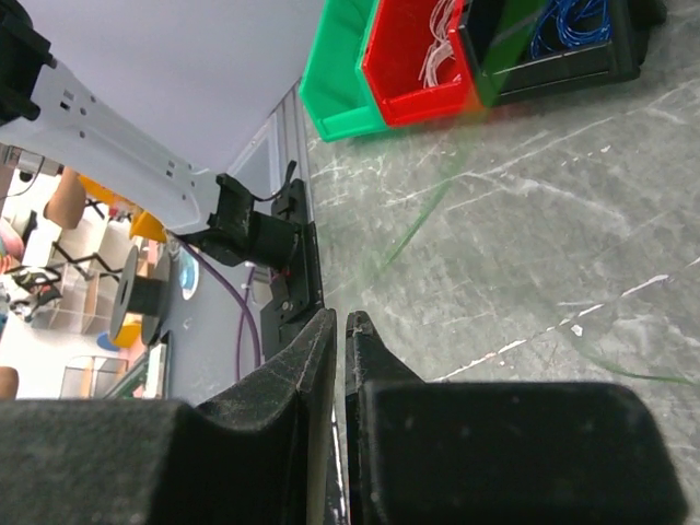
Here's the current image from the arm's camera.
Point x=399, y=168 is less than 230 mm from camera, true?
No

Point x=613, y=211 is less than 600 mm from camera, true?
Yes

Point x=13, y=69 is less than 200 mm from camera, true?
No

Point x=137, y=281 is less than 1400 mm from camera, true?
Yes

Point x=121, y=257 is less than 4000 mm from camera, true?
Yes

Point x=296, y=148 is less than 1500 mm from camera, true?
Yes

